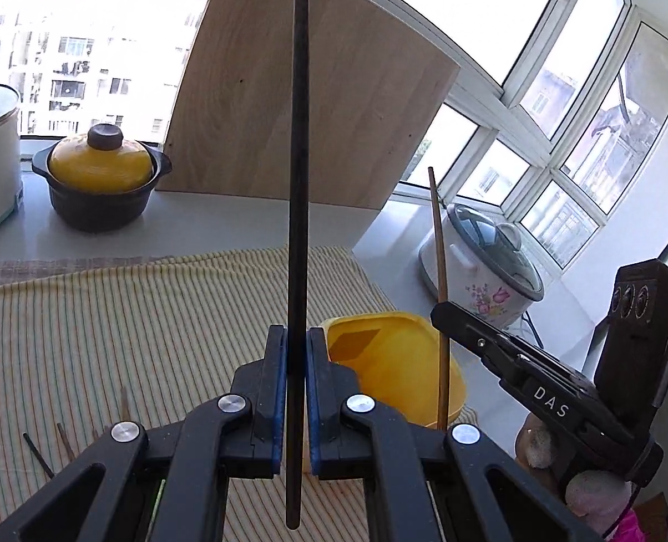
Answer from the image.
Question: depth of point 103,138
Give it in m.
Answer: 0.324 m

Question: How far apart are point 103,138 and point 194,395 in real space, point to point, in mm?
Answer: 321 mm

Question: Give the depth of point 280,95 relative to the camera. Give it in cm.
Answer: 49.1 cm

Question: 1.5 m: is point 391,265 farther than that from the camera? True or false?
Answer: false

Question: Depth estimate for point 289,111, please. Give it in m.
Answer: 0.522 m

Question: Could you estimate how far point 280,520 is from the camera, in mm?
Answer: 254 mm

